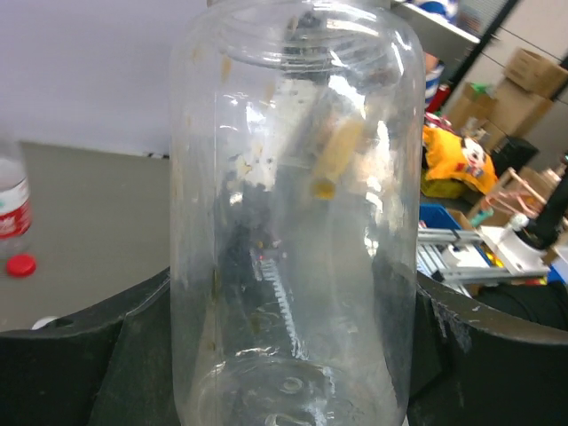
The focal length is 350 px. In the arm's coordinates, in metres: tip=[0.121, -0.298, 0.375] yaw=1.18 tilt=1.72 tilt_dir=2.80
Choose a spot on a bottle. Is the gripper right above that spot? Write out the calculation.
Bottle: at (14, 193)
Spot straight below the gripper: below the picture
Offset right in the picture ~ -0.269 m
Offset up in the picture ~ 0.221 m
Picture right, in the arm's axes = (cos(yaw), sin(yaw)) = (cos(1.18), sin(1.18)) = (0.381, 0.925)
Picture up, in the arm's axes = (-sin(yaw), cos(yaw)) = (-0.925, 0.381)
Move = offset right * picture right + offset up * picture up = -0.269 * (0.381, 0.925) + 0.221 * (-0.925, 0.381) = (-0.307, -0.165) m
Target = tip + move = (0.121, -0.298) + (-0.307, -0.165) = (-0.186, -0.463) m
Length of the move = sqrt((-0.307)**2 + (-0.165)**2) = 0.349 m
Lined up (within 0.02 m)? 0.349 >= 0.02, so no
